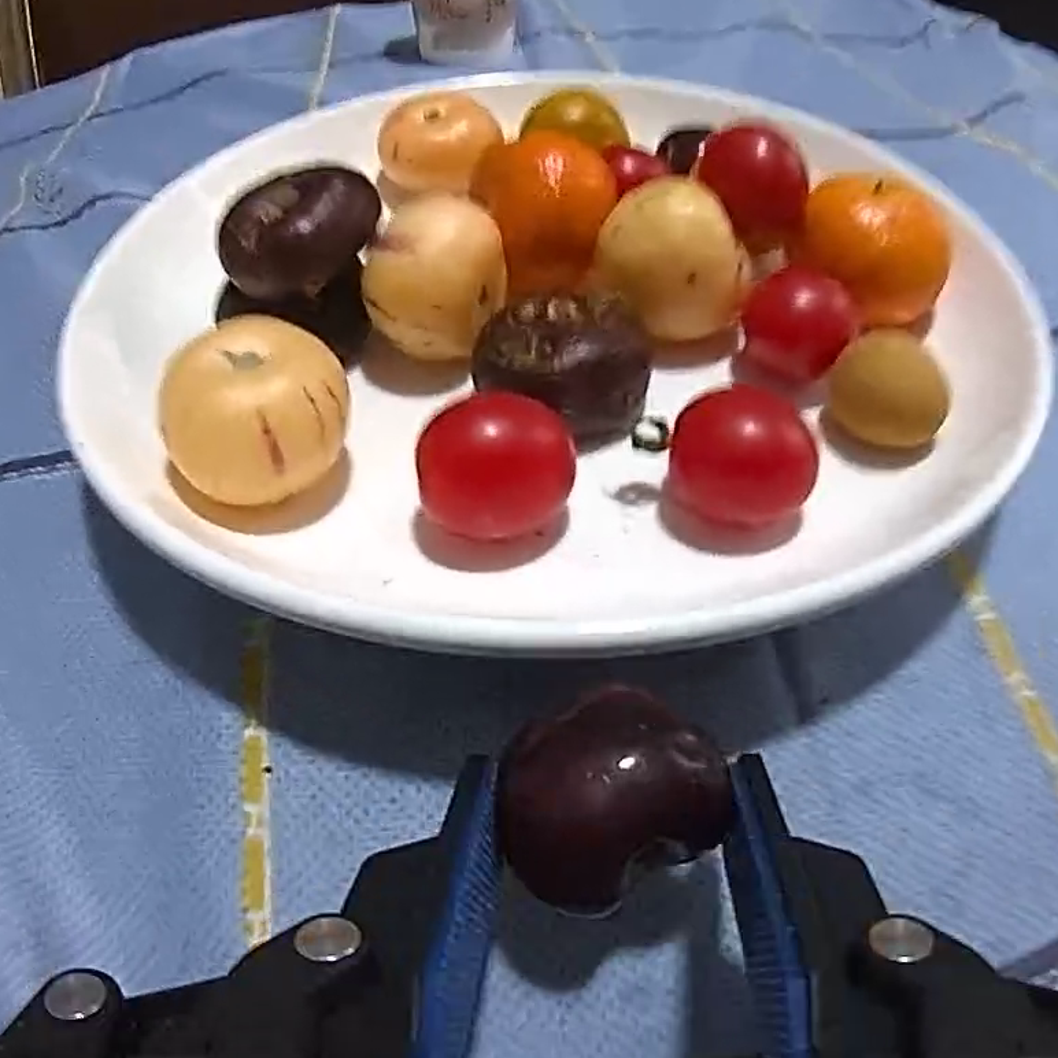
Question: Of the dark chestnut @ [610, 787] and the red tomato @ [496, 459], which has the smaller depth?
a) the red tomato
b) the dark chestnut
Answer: b)

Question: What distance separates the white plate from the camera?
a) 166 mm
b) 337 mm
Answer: a)

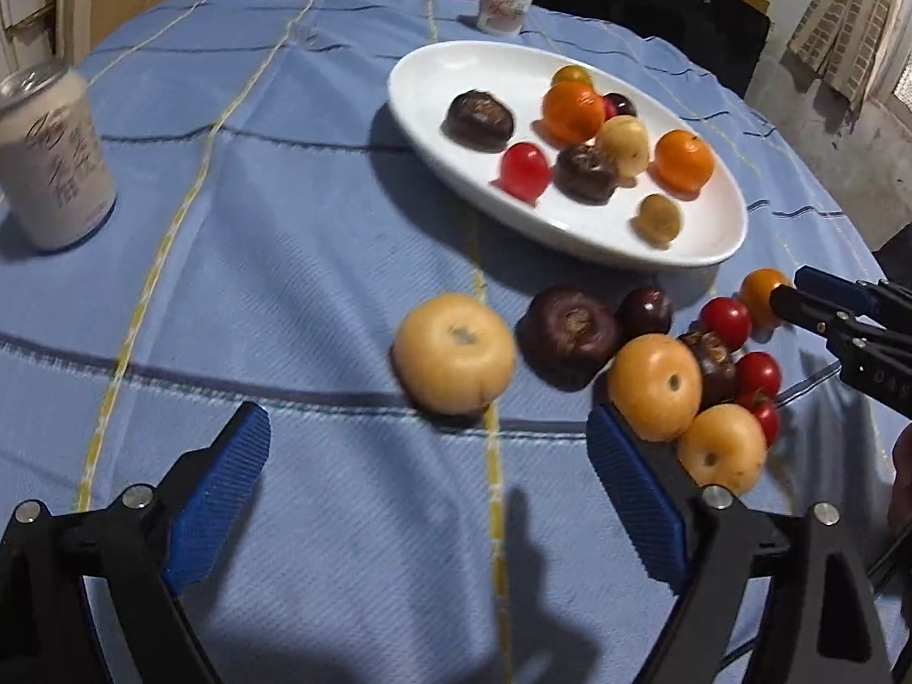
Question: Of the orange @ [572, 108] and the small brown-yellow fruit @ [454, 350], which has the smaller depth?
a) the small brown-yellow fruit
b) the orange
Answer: a)

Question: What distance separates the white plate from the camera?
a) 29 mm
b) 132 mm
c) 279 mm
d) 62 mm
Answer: c)

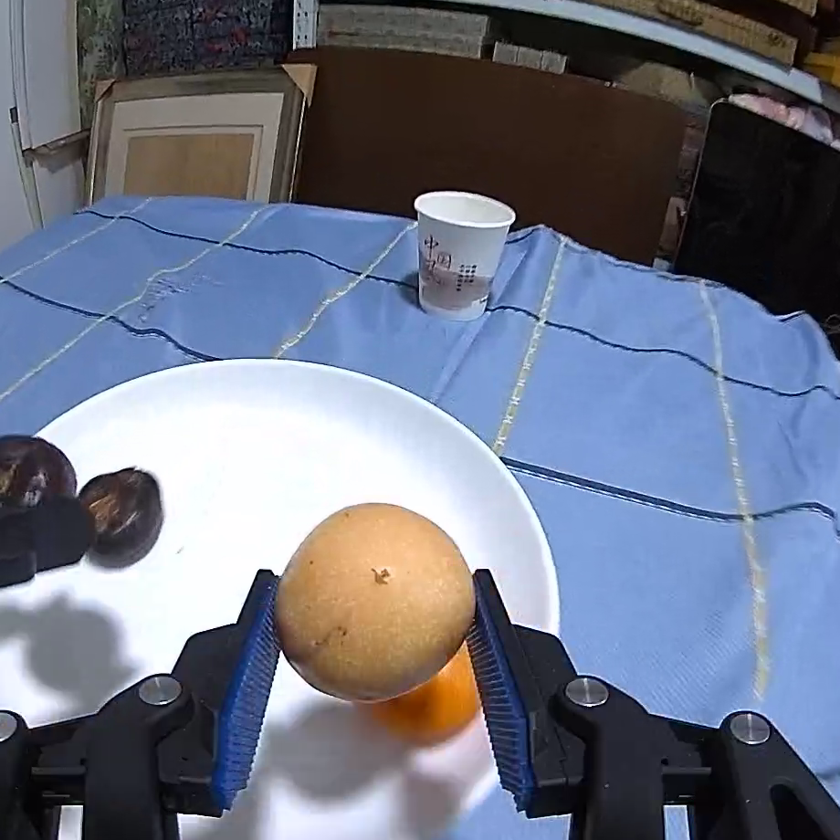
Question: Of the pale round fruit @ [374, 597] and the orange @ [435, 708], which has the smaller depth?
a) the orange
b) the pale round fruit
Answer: b)

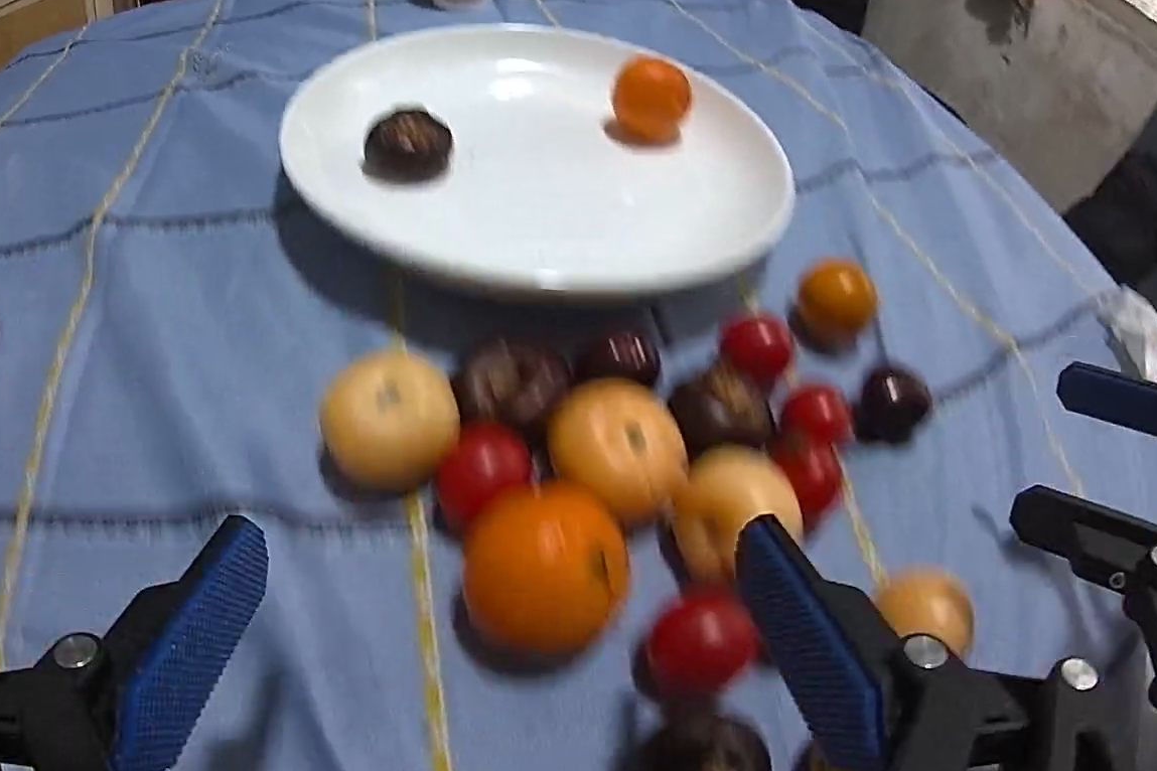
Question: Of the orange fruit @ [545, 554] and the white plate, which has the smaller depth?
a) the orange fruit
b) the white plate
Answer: a)

